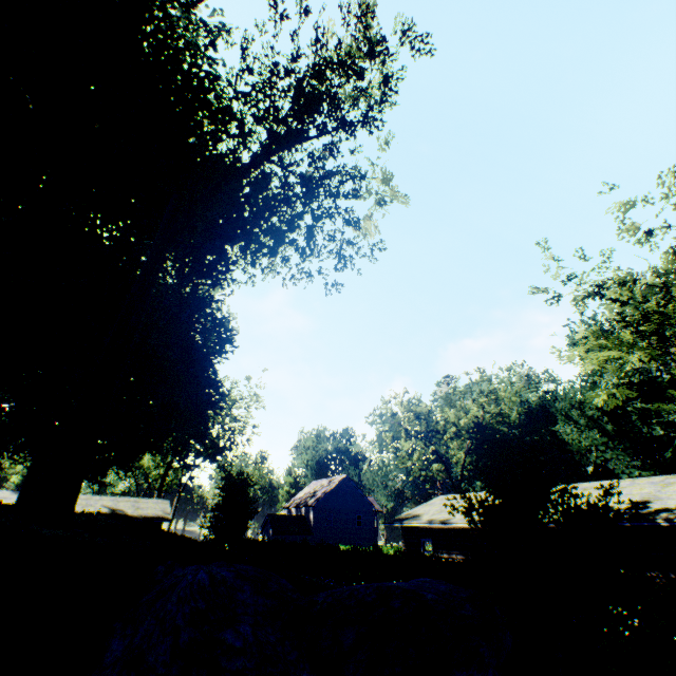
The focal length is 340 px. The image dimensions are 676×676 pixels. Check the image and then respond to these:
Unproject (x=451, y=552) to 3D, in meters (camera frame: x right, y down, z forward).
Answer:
(7.15, 13.53, 21.28)

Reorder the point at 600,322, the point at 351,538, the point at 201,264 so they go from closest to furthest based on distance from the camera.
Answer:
the point at 201,264, the point at 351,538, the point at 600,322

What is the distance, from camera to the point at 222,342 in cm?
2950

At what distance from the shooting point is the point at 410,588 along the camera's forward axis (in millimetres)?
5531

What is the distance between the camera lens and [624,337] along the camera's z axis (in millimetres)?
29578

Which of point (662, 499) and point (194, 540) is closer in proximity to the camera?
point (194, 540)

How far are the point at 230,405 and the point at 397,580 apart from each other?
42.6 m

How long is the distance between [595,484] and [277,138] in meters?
24.3

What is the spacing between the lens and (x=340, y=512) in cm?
4847

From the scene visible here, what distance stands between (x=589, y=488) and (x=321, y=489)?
38826 mm

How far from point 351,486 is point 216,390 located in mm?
26725

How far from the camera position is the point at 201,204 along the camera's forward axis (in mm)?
12156

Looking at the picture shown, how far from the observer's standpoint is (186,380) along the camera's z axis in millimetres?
25969

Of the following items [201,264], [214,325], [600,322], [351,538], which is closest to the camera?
[201,264]

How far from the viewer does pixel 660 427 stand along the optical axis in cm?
4281

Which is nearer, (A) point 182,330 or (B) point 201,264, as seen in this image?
(B) point 201,264

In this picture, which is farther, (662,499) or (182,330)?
(182,330)

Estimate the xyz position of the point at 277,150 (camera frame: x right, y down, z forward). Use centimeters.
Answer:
(-197, -609, 1098)

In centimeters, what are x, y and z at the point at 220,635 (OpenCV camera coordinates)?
(-156, 394, 448)

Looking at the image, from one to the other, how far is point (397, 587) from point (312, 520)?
4585cm

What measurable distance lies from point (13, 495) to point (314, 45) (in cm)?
4498

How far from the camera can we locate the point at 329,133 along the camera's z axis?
45.1ft

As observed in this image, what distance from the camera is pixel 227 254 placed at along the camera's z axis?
20.9 meters
